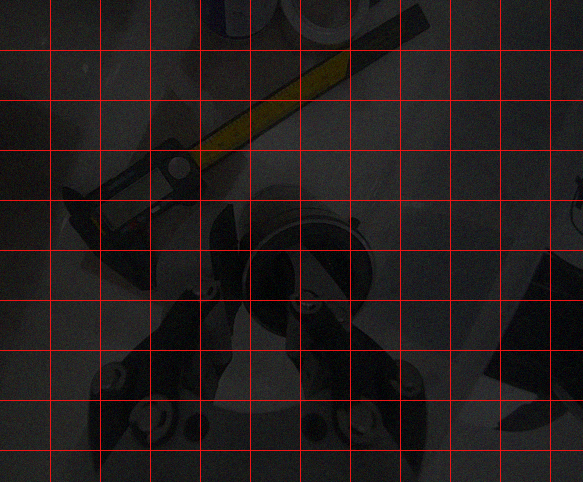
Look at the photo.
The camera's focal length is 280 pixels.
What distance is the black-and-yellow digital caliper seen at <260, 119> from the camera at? 15.1 cm
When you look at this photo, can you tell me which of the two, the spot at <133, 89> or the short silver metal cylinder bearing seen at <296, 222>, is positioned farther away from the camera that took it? the spot at <133, 89>
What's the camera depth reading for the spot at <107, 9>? 11.5 cm
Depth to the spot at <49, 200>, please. 13.2 cm
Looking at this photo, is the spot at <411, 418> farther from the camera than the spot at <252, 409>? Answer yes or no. no
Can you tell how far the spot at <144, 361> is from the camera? 7.1 cm
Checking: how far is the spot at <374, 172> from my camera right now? 17.9 cm
